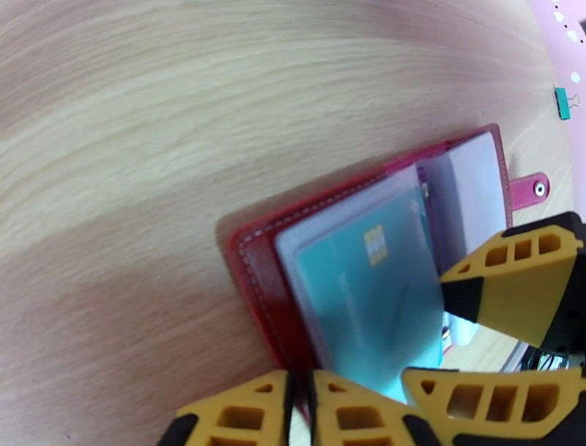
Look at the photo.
> Looking at a transparency of this image from the side where it reads correctly, is the shiny metal snap seen at (540, 188) to the left or right?
Right
> With x increasing rightward, is the step dx from the shiny metal snap seen at (540, 188) to the image centre positive?
No
